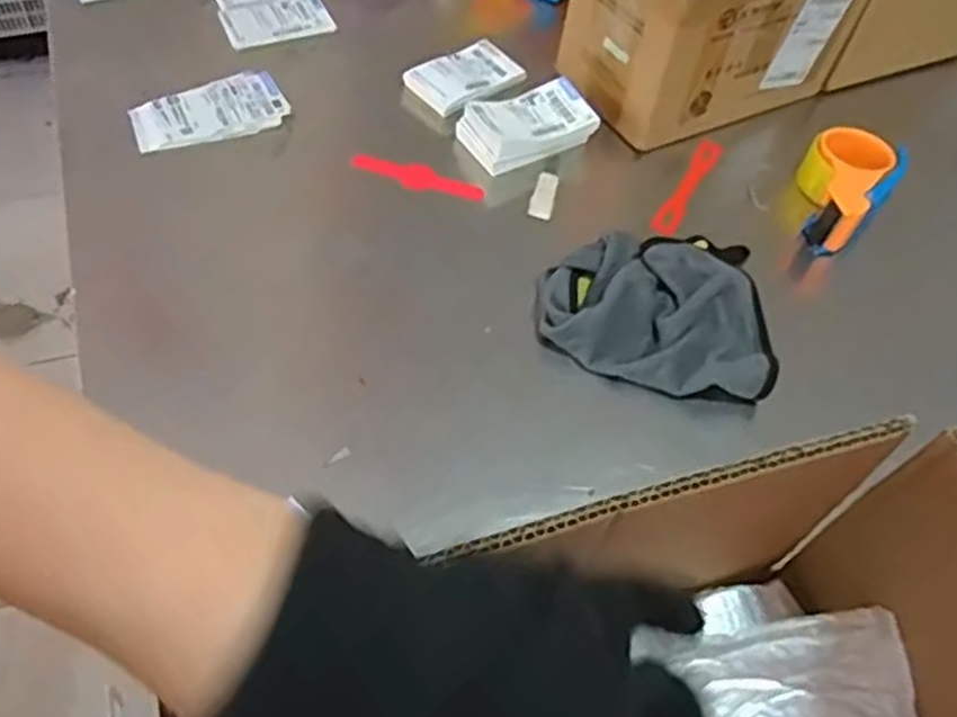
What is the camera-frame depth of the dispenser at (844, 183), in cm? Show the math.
Edge pixels: (887, 141), (808, 247)
True size across the view ≈ 14.4 cm
Size in pixels = sqrt((887 - 808)^2 + (247 - 141)^2) = 132 px
Focal length ≈ 820 px
Depth = focal length * true size / size in pixels = 820 * 14.4 / 132 = 89.5 cm
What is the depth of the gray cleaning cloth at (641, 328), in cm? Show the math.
Edge pixels: (533, 307), (766, 325)
True size across the view ≈ 22.5 cm
Size in pixels = sqrt((766 - 533)^2 + (325 - 307)^2) = 234 px
Depth = focal length * true size / size in pixels = 820 * 22.5 / 234 = 78.8 cm
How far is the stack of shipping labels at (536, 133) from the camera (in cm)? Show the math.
Edge pixels: (462, 147), (587, 102)
True size across the view ≈ 15.1 cm
Size in pixels = sqrt((587 - 462)^2 + (147 - 102)^2) = 133 px
Depth = focal length * true size / size in pixels = 820 * 15.1 / 133 = 93.1 cm
